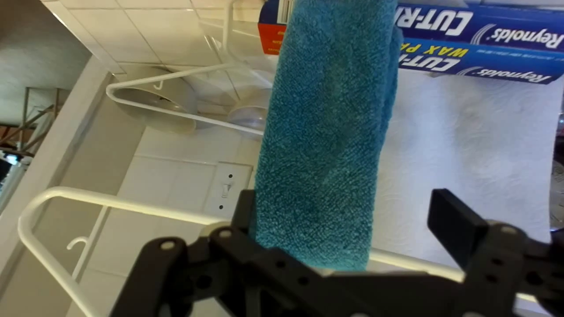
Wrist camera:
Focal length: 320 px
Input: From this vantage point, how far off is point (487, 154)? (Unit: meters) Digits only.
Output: 0.390
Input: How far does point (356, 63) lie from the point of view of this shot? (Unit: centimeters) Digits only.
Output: 22.5
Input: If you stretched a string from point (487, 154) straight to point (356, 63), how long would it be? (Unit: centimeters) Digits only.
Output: 26.3
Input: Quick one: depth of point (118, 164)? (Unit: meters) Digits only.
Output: 0.654
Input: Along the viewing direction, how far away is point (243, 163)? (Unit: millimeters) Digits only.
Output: 595
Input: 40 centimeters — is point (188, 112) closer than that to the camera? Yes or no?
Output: no
